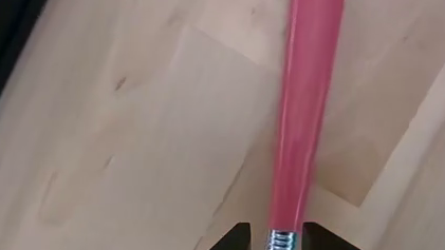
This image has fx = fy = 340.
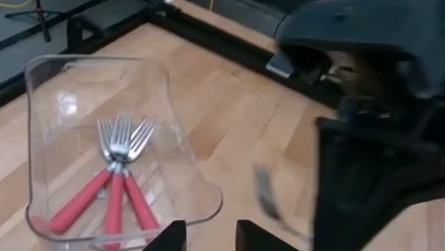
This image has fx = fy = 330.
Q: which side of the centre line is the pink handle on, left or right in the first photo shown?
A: Right.
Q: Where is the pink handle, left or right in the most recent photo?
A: Left.
